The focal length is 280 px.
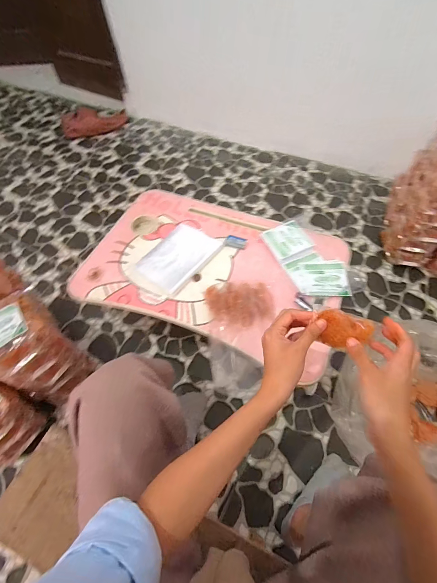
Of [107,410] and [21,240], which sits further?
[21,240]

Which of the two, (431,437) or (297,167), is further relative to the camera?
(297,167)

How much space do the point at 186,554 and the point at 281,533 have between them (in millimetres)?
282

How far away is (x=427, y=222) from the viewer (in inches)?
30.98

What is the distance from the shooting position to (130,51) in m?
1.242

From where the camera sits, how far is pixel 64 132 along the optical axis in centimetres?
135.0

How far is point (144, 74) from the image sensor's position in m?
1.322

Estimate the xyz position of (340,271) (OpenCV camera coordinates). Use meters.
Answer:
(0.273, -0.044, 0.626)

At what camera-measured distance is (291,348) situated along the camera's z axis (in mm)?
341

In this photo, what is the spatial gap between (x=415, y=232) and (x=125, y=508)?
94.6 cm

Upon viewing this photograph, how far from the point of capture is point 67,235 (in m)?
1.035

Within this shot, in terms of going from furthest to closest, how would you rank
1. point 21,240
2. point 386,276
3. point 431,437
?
1. point 21,240
2. point 386,276
3. point 431,437

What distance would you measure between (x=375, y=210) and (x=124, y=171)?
1.036m

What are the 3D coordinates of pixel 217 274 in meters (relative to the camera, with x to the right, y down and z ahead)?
(-0.002, -0.040, 0.659)

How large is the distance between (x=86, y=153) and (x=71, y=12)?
2.454ft

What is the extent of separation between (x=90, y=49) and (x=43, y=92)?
342 mm

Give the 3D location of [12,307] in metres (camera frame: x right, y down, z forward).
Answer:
(-0.417, 0.033, 0.569)

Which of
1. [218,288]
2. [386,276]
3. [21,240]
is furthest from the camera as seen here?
[21,240]

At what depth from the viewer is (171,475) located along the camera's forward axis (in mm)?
313

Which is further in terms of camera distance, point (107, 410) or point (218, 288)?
point (218, 288)

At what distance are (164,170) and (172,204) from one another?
541mm

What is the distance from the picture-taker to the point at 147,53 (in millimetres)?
1269

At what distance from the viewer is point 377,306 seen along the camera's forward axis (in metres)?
0.867
